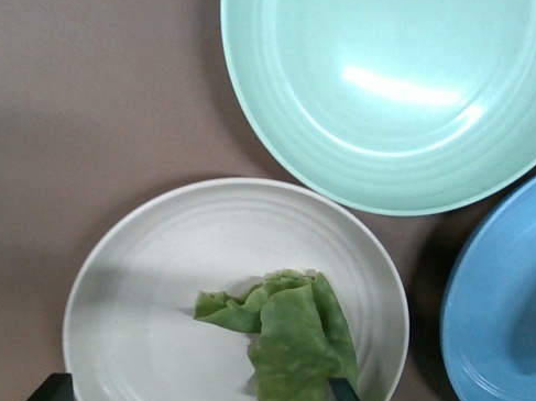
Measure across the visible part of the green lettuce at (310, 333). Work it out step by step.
Actual size ≈ 6.8 cm
Edges: (256, 374), (343, 310)
Apparent size = √((343 - 256)² + (374 - 310)²) = 108 px
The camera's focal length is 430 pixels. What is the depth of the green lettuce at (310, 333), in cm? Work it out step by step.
Depth = focal length × actual size / apparent size = 430 × 6.8 / 108 = 27.1 cm
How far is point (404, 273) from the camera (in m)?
0.27
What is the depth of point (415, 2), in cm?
21.9
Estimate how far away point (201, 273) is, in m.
0.25
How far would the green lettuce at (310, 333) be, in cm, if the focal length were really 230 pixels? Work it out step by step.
Depth = focal length × actual size / apparent size = 230 × 6.8 / 108 = 14.5 cm
